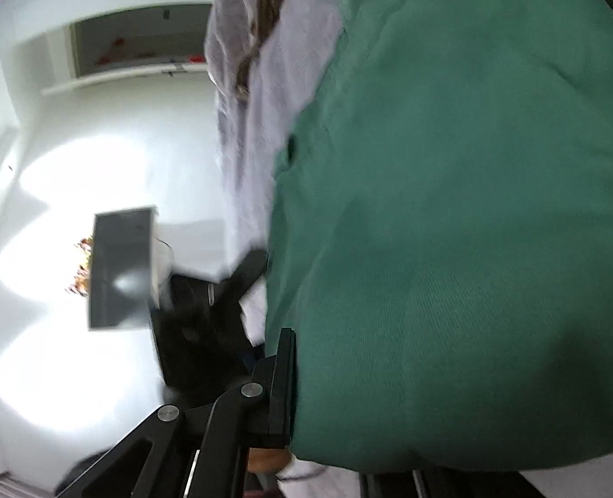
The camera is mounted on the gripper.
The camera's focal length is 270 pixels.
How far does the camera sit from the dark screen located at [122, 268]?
1194 millimetres or so.
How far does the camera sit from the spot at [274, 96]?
363 millimetres or so.
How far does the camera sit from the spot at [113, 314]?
1095 millimetres or so.
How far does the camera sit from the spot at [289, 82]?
309 millimetres or so.
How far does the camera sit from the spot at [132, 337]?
1105 millimetres or so.
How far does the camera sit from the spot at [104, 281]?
1128 millimetres or so.
